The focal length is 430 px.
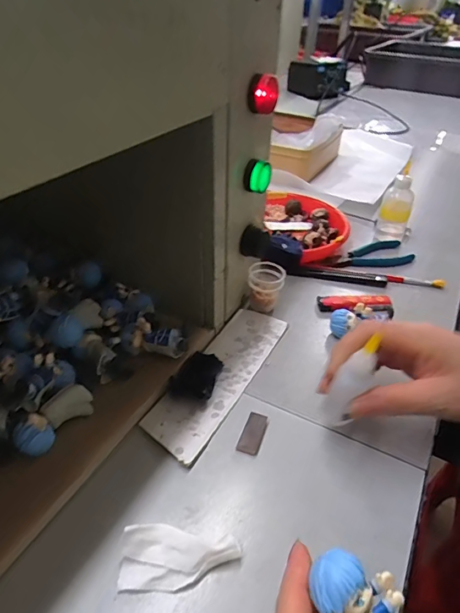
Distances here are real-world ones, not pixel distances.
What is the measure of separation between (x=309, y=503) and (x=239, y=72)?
314mm

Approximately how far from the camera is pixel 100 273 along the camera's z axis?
0.430 m

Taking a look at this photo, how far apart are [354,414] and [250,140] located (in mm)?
238

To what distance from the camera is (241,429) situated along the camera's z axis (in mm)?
338

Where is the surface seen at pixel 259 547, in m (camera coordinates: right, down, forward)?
(0.019, 0.153, 0.272)

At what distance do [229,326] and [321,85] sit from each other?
107.3 centimetres

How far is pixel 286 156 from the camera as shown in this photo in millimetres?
717

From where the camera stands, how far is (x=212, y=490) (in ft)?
0.989

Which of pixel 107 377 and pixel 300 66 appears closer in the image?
pixel 107 377

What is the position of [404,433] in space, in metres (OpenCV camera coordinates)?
(0.137, 0.100, 0.336)

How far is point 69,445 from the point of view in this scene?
1.045 feet

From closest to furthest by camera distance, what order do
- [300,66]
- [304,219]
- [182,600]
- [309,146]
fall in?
[182,600]
[304,219]
[309,146]
[300,66]

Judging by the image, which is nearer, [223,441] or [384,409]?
[384,409]

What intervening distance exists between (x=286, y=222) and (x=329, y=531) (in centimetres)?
43.5

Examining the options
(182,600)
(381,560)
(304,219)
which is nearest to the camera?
(182,600)

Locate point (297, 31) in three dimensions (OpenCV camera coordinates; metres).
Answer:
(0.261, -1.055, 1.641)

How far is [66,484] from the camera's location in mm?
301

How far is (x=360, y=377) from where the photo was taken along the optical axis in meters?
0.288

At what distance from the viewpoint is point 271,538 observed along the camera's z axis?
277mm

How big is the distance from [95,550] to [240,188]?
296 millimetres

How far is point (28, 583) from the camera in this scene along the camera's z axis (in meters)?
0.254

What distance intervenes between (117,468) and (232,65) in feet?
0.990

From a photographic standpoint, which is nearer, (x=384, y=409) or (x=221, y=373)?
(x=384, y=409)
